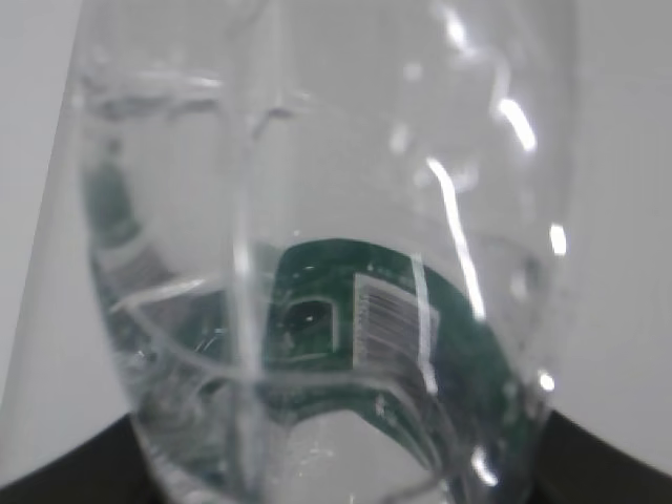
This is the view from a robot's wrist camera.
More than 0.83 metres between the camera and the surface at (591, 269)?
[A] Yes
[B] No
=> B
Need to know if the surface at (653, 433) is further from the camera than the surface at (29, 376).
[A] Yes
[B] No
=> B
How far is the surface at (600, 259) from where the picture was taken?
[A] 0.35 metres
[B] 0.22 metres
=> A
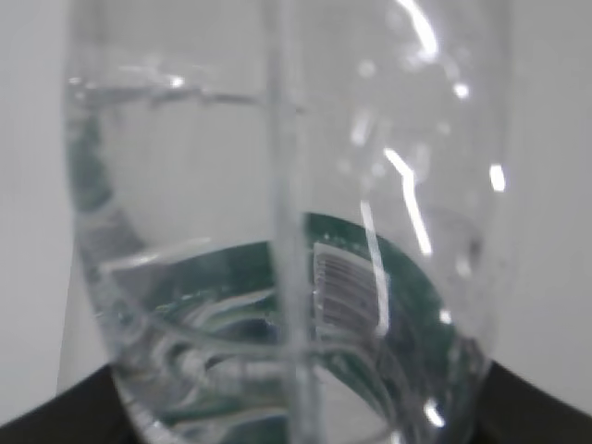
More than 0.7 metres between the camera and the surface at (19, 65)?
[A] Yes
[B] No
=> B
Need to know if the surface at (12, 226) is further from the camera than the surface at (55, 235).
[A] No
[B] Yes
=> A
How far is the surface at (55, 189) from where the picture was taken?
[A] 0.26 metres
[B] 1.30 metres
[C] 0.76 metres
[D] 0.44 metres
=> D
